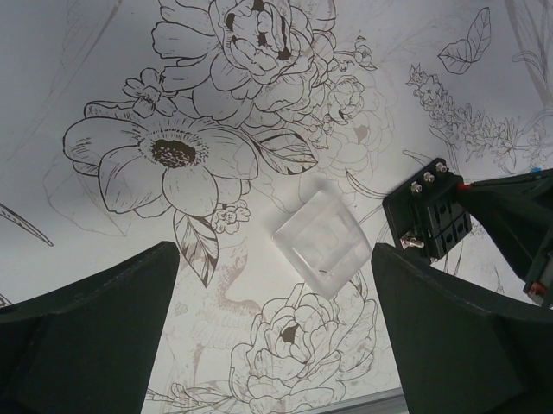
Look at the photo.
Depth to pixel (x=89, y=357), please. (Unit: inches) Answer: 3.2
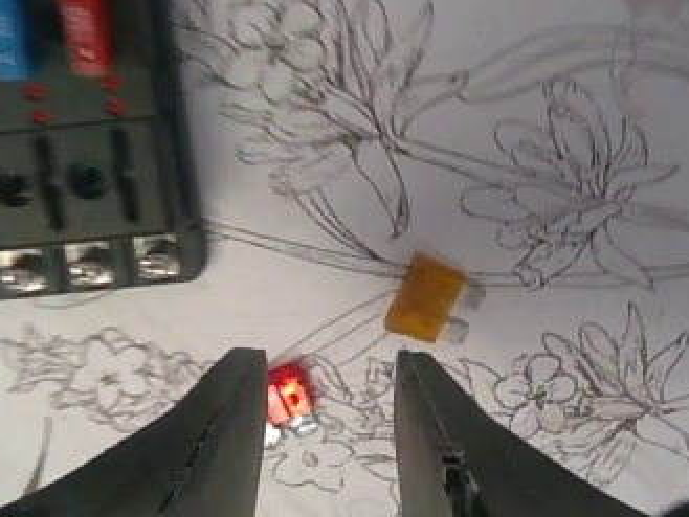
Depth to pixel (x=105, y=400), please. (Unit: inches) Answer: 7.7
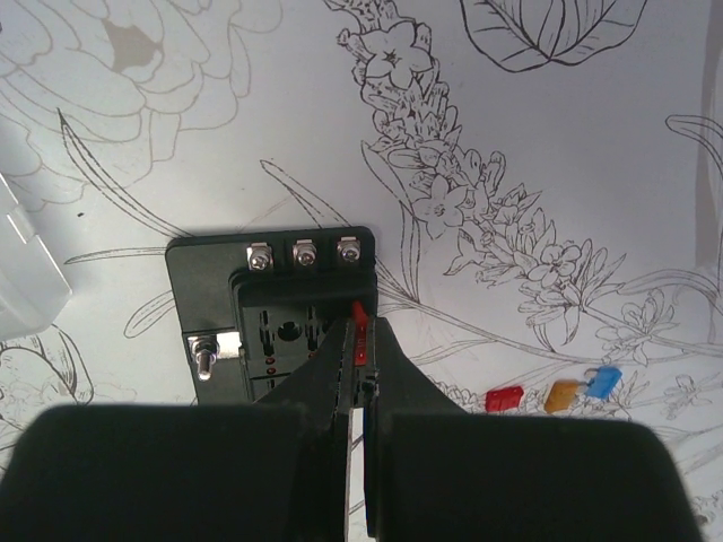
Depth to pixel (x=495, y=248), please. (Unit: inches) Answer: 6.9
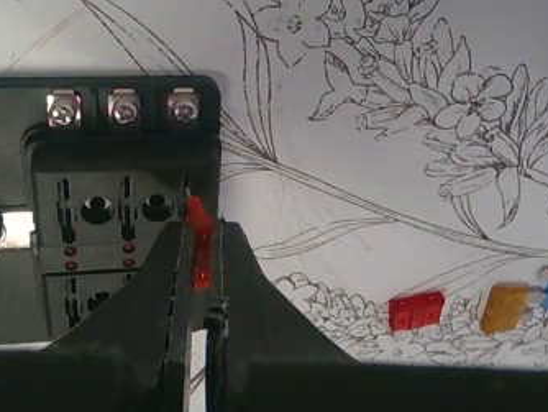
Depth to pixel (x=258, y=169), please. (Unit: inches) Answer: 7.4
